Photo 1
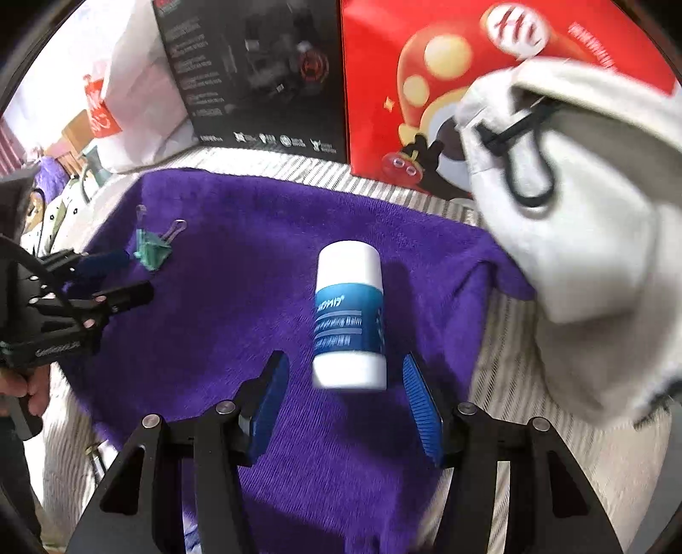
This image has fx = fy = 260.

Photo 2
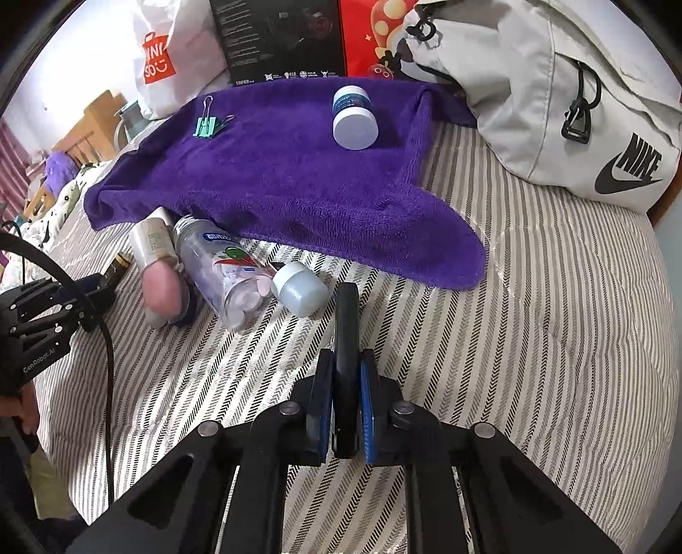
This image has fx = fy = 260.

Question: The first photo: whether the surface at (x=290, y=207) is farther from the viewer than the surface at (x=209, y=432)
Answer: Yes.

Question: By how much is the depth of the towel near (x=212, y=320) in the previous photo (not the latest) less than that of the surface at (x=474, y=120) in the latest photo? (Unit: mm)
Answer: 46

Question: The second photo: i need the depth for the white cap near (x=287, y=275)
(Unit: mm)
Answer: 127

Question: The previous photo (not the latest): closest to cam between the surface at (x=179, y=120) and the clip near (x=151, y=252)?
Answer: clip near (x=151, y=252)

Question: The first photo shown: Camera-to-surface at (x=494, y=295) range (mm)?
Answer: 164

